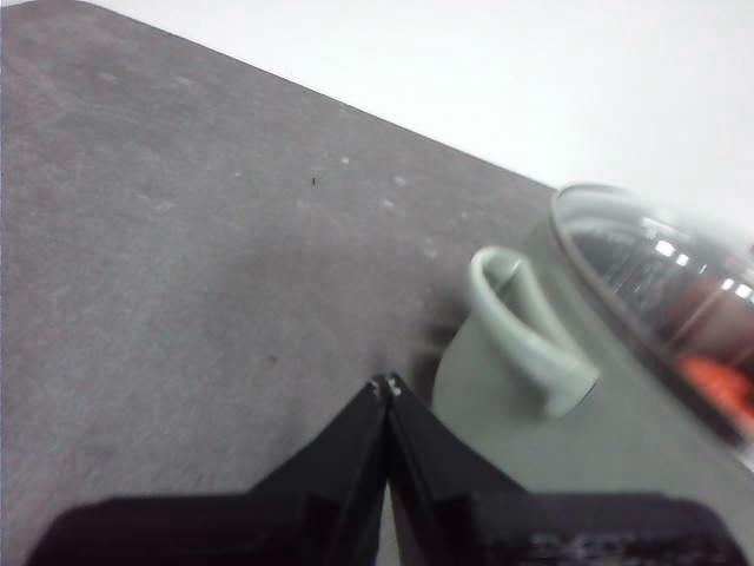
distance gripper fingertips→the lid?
277 mm

